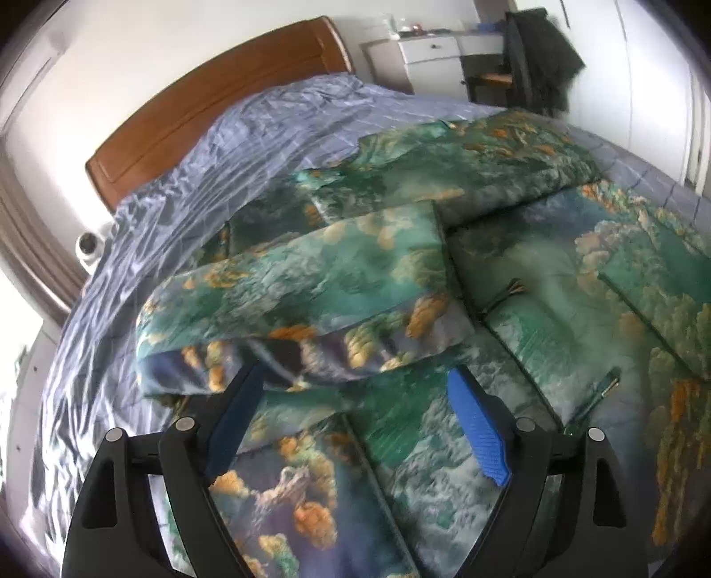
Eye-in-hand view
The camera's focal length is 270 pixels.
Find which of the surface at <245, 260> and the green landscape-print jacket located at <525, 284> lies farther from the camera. the surface at <245, 260>
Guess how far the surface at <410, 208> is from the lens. approx. 213 mm
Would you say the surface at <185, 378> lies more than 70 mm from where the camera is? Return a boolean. true
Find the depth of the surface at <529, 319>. approx. 143 mm
